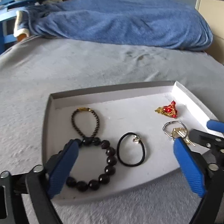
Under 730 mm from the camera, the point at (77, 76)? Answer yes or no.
Yes.

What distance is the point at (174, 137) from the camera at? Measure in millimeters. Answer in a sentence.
The point at (174, 137) appears at a camera distance of 210 mm.

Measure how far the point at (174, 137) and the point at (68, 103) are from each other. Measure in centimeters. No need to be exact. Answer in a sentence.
From the point at (174, 137) to the point at (68, 103) it is 21 cm.

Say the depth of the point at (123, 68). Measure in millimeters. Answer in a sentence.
Relative to the camera, the point at (123, 68) sits at a depth of 412 mm.

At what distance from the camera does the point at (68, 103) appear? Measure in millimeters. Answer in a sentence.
From the viewpoint of this photo, the point at (68, 103) is 255 mm away.

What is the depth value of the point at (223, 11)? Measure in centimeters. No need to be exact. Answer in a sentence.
Along the camera's viewing axis, the point at (223, 11) is 80 cm out.

